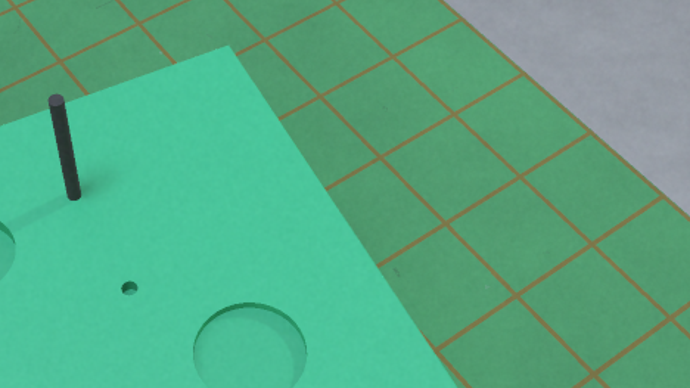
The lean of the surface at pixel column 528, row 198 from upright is 90°.
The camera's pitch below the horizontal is 53°.
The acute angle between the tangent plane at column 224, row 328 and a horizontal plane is 0°.
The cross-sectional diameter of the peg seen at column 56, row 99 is 0.005 meters.
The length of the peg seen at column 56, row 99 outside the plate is 0.047 meters.
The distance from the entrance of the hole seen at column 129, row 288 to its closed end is 0.005 meters.
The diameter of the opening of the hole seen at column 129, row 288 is 0.005 meters.
